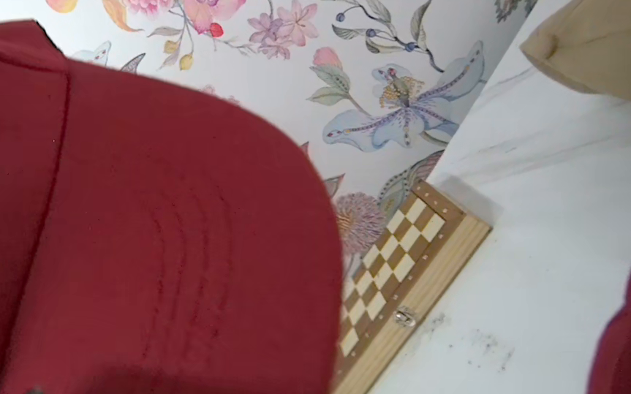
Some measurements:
Input: Between the checkered wooden board near (x=410, y=276) and point (x=594, y=120), how far is it? Roughly is fine.
Output: I get 8 in.
Input: Camera-wise, point (x=521, y=77) or point (x=342, y=180), which is closer?
Output: It's point (x=521, y=77).
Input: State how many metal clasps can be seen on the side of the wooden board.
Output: One clasp
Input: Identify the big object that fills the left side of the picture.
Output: It is a dark red cap with a curved brim.
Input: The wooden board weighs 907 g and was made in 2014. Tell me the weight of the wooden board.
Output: The wooden board weighs 907 g.
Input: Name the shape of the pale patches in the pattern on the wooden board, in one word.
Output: Square
Input: For this photo, is the checkered wooden board near (x=410, y=276) or point (x=580, y=2) closer to the camera?
Output: That would be point (x=580, y=2).
Input: What's the depth to point (x=510, y=359)? Roughly is fine.
Output: It's roughly 19 in from the lens.
